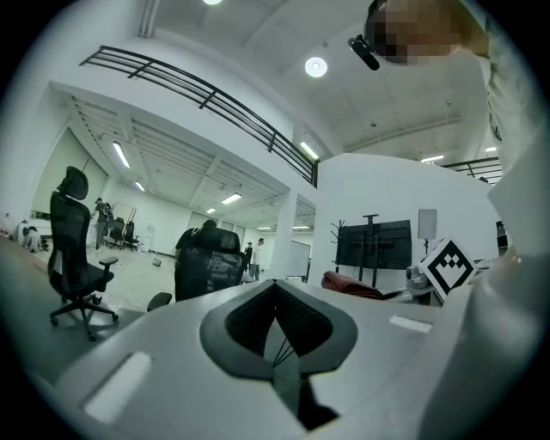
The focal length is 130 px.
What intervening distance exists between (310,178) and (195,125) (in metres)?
2.99

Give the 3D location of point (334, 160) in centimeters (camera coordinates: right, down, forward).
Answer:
(161.4, -151.2, 315.7)

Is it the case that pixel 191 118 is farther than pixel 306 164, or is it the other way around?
pixel 306 164

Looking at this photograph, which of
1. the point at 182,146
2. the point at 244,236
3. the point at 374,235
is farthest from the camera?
the point at 244,236

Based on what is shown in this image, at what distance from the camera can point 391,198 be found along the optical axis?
187.4 cm

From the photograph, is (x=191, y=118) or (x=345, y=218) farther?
(x=345, y=218)

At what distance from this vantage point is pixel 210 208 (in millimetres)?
5147

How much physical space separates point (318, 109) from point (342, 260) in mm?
5088

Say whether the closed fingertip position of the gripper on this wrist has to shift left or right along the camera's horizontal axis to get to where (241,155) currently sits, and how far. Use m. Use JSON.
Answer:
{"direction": "left", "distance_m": 0.537}

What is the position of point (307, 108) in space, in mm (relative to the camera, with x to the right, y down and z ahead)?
(1102, -3655, 3591)

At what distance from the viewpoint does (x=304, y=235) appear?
5750 mm

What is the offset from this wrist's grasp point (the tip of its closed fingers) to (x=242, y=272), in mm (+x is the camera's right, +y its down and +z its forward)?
(-276, 423, 915)

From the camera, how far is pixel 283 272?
2.25 metres

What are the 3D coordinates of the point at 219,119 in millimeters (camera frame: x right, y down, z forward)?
(-862, -1513, 1668)

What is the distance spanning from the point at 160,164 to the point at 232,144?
248.8 cm

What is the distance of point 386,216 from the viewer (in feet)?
6.16

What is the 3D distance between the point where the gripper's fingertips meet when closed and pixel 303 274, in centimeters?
374.9

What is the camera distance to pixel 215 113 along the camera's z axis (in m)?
1.81

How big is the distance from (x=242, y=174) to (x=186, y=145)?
133.3cm

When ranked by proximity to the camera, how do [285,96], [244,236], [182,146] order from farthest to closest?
[244,236]
[285,96]
[182,146]

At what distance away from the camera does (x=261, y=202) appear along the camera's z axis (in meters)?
4.15

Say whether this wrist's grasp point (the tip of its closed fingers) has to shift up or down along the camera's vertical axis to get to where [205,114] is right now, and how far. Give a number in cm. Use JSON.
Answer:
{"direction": "up", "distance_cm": 158.4}

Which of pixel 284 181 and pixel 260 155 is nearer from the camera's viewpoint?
pixel 260 155

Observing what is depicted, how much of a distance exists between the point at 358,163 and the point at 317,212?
1530mm

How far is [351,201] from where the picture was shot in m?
2.49

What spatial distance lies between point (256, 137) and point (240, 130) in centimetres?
35.7

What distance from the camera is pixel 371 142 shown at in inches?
171.08
